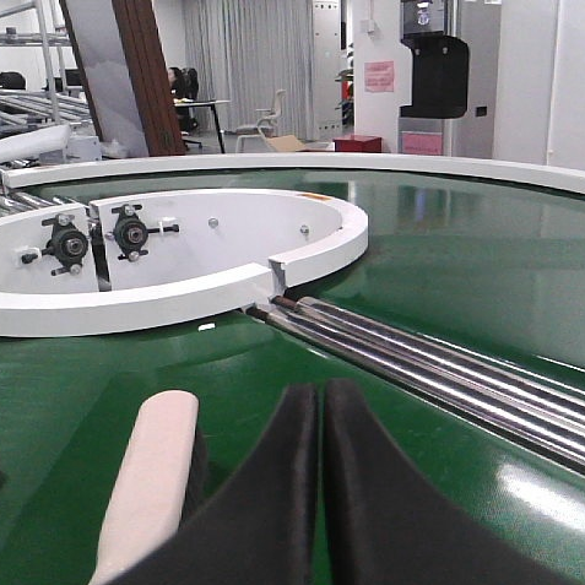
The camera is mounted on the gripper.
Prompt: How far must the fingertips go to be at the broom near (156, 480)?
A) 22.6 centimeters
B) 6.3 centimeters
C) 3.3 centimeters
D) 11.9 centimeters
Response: A

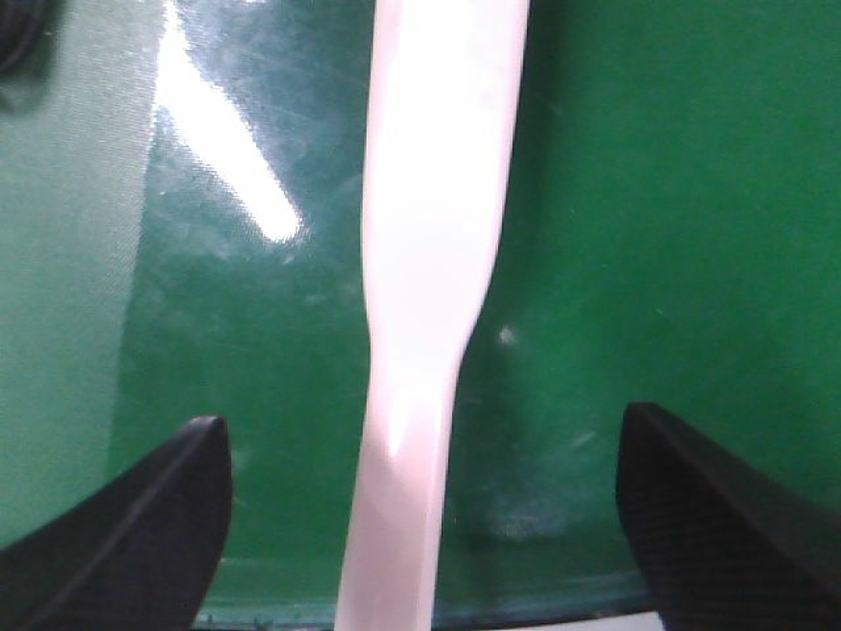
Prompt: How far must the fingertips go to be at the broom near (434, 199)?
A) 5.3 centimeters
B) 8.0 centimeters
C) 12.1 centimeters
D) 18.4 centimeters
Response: B

